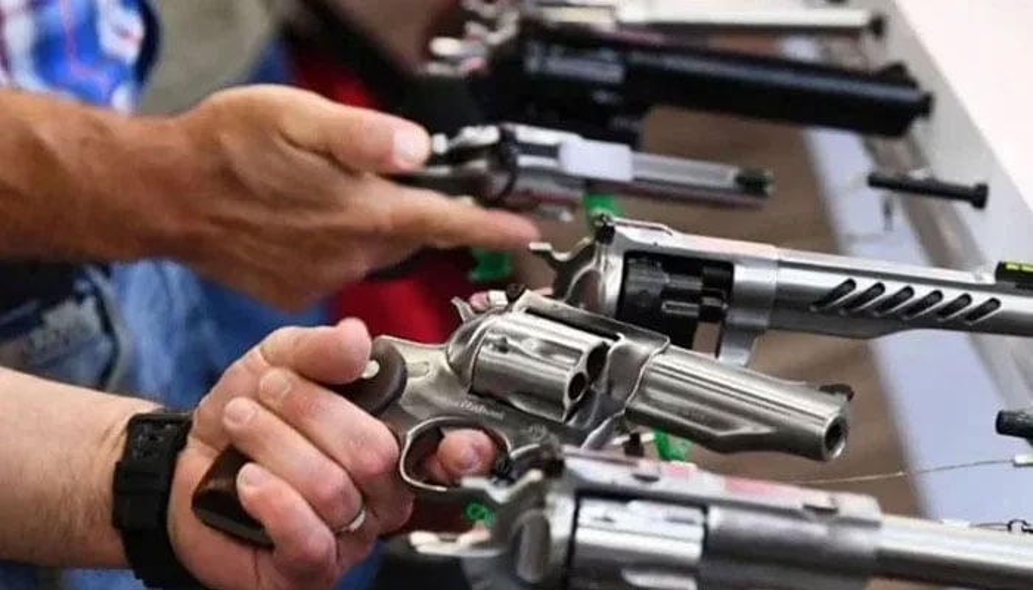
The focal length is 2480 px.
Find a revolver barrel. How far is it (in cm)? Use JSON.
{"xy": [740, 407], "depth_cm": 83.5}
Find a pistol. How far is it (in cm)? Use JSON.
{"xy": [557, 396], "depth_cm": 86.0}
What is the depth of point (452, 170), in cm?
121.0
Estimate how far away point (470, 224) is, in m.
1.20
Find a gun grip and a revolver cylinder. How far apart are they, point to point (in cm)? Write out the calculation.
Gun grip: pixel (232, 460), depth ~ 90.3 cm
Revolver cylinder: pixel (537, 365), depth ~ 86.3 cm
Gap in the image plane ~ 11.7 cm
Depth gap = 90.3 - 86.3 = 4.0 cm
Distance = sqrt(gap in the image plane**2 + depth gap**2) = sqrt(11.7**2 + 4.0**2) = 12.4 cm
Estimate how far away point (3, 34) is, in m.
1.32
